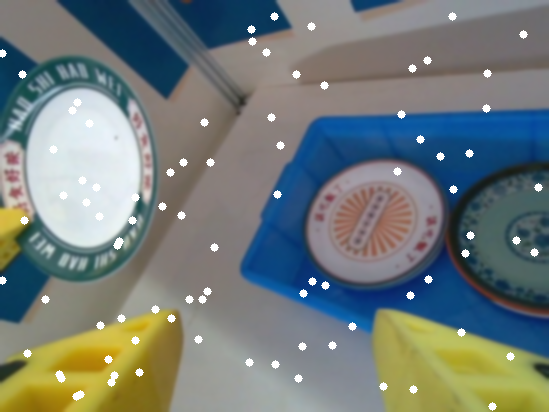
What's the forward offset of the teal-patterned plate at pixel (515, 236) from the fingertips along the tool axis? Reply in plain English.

Depth-wise, along the approach, the teal-patterned plate at pixel (515, 236) lies in front of the fingers by 21.5 centimeters.

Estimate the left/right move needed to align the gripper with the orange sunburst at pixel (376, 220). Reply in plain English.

The lateral offset of the orange sunburst at pixel (376, 220) from the gripper fingertips is 12.5 centimeters to the right.

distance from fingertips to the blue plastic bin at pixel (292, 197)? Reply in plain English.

Distance from the claw tips to the blue plastic bin at pixel (292, 197) is estimated at 35.9 centimeters.

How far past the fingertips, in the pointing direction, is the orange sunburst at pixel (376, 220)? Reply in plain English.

Measured along the approach axis, the fingertips are short of the orange sunburst at pixel (376, 220) by 30.2 centimeters.

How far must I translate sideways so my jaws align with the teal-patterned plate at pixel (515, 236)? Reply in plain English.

The side offset from the fingertips to the teal-patterned plate at pixel (515, 236) works out to 23.6 centimeters to the right.

